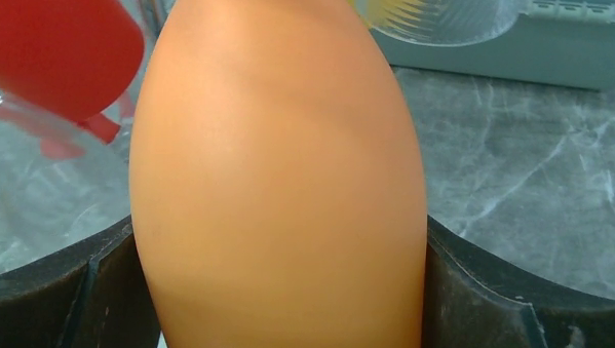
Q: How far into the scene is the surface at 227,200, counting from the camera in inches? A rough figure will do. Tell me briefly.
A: Close to 3 inches.
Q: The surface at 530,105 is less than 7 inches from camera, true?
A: No
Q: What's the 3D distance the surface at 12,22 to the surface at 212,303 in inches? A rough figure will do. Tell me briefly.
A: ~7 inches
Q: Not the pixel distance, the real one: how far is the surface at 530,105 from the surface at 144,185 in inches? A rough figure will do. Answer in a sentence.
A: I get 17 inches.
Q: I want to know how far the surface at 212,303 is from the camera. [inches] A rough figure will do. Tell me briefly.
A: Roughly 3 inches.
